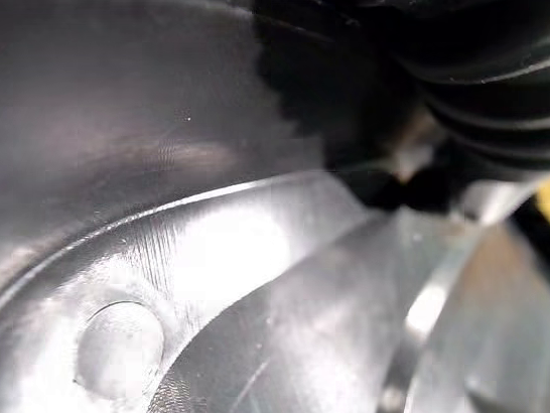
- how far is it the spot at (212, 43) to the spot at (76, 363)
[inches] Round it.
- 3 in.
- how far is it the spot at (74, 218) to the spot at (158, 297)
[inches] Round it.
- 1 in.
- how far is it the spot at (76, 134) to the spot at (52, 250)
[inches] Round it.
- 1 in.
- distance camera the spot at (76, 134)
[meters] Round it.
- 0.06 m.
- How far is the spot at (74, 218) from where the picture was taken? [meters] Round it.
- 0.06 m.
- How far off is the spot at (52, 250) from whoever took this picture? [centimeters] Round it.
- 6 cm.
